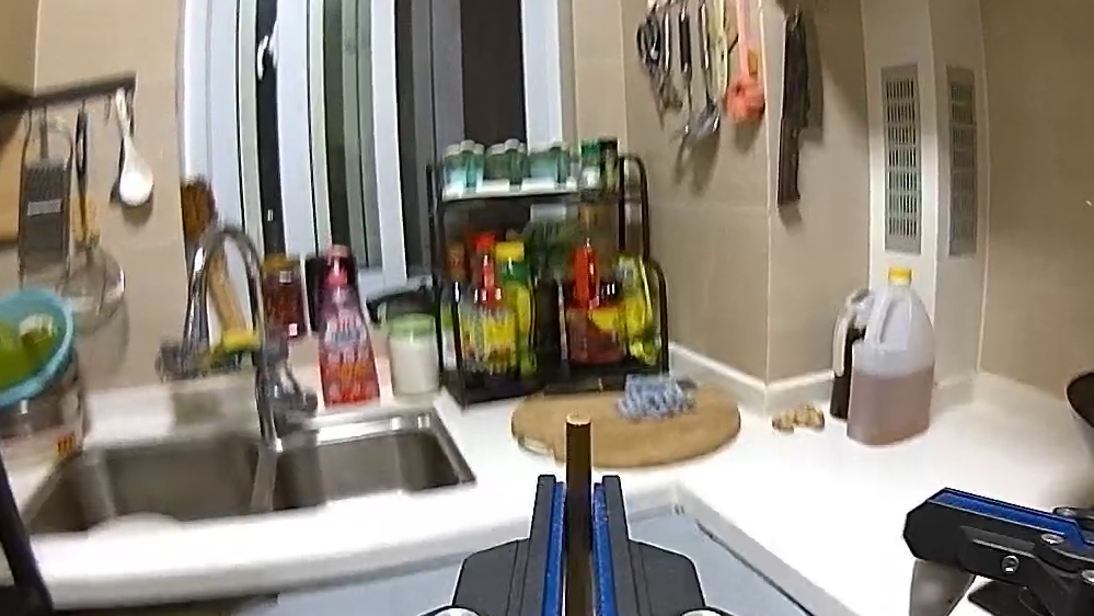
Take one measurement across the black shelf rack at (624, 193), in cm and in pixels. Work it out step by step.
Physical size ≈ 42.4 cm
Opposite edges: (433, 287), (663, 273)
Size in the image = √((663 - 433)² + (287 - 273)²) = 230 px
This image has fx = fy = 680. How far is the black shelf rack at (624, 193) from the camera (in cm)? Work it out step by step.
Depth = focal length · physical size / size in the image = 680 · 42.4 / 230 = 125.4 cm
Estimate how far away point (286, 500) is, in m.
0.909
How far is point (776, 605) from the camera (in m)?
0.627
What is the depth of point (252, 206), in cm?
122.3
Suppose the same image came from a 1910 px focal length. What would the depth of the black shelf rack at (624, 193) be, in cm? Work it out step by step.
Depth = focal length · physical size / size in the image = 1910 · 42.4 / 230 = 352.1 cm
